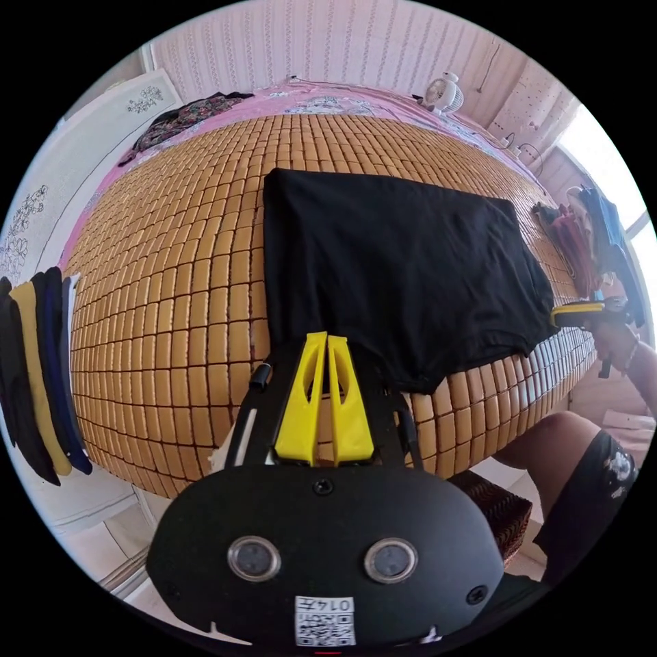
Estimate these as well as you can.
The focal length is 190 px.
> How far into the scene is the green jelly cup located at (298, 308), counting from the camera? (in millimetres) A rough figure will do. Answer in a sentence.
No green jelly cup in view, so I can't say.
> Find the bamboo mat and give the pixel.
(171, 287)
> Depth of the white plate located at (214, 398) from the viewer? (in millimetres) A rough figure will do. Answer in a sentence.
This photo doesn't show any white plate.
